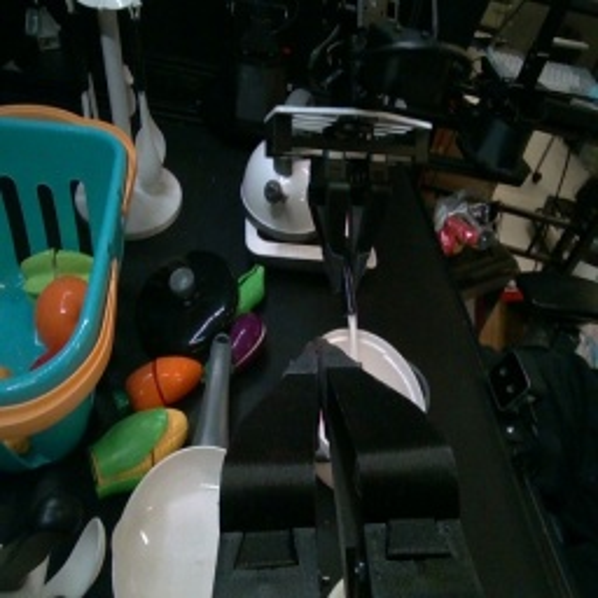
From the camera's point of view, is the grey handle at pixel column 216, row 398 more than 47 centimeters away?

Nope

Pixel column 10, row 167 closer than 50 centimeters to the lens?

Yep

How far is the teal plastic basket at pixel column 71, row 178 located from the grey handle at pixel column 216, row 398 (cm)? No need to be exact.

22 centimeters

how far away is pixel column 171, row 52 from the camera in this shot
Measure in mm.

766 millimeters

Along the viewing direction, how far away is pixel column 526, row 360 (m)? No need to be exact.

0.41 meters

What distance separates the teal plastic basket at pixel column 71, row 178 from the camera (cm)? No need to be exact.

36 centimeters

